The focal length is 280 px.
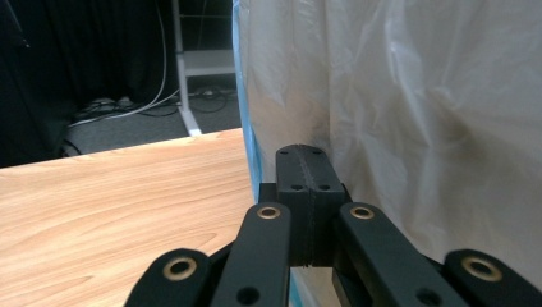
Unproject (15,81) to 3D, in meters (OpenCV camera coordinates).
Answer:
(-0.916, -0.261, 0.989)

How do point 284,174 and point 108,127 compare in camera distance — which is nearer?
point 284,174

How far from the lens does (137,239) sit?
239 millimetres

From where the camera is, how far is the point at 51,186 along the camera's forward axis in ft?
0.926

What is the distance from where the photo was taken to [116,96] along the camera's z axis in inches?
70.24

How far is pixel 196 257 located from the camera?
0.199ft

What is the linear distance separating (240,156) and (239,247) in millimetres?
296

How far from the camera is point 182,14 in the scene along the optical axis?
1.475 metres

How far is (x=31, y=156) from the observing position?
1.150m

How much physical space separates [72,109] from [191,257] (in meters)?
1.934

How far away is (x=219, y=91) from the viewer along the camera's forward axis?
2.084 meters

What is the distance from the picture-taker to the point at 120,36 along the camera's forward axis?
1.593 m

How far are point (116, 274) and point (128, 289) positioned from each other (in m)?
0.018

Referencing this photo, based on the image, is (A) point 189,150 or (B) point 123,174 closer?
(B) point 123,174

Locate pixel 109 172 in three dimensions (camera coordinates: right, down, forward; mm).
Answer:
(-181, 20, 308)

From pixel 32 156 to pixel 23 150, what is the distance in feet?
0.133

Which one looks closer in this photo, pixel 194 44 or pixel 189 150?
pixel 189 150
